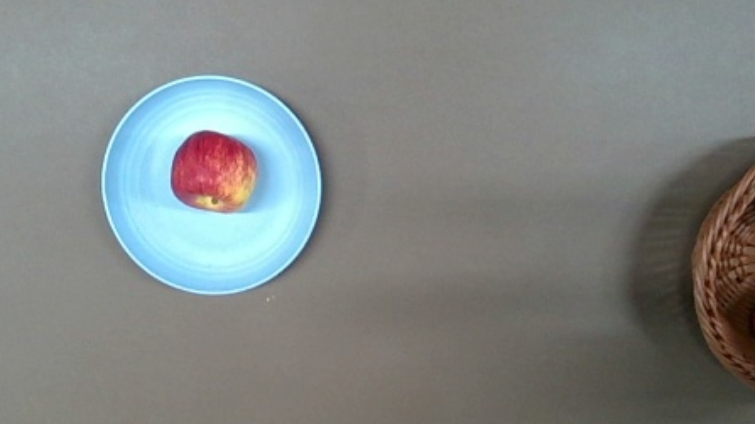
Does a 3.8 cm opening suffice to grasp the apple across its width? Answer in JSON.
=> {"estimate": false}
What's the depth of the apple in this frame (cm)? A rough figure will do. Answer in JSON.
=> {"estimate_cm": 53}
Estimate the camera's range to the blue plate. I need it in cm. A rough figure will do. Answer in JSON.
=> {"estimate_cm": 61}
